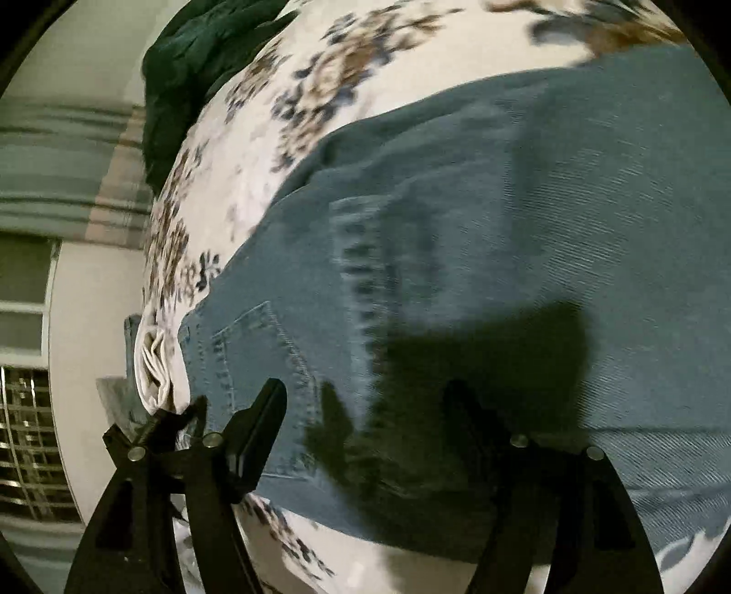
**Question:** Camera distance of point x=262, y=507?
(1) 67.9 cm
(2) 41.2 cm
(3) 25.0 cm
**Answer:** 3

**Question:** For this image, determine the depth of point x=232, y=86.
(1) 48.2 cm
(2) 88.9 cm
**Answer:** 1

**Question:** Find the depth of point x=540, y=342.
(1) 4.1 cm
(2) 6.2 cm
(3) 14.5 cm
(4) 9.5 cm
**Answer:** 4

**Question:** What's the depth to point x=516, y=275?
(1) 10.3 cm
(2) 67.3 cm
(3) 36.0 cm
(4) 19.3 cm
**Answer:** 1

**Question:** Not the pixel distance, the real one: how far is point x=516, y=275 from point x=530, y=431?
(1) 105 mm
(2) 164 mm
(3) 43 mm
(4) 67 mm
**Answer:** 4

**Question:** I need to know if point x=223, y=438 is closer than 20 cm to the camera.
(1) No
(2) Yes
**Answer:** 2

